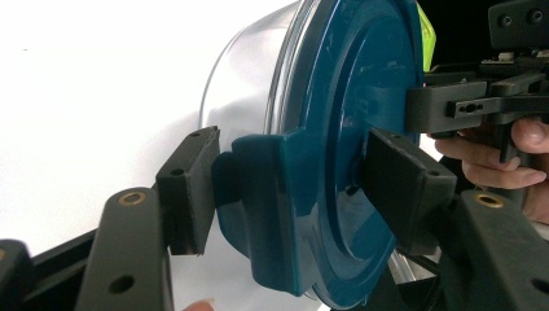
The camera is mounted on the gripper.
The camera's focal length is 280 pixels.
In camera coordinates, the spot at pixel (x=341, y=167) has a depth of 10.8 cm.
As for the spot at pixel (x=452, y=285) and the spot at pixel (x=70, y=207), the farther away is the spot at pixel (x=70, y=207).
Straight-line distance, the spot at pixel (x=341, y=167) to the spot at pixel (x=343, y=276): 5.4 cm.
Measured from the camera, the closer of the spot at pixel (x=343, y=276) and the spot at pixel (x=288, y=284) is the spot at pixel (x=288, y=284).
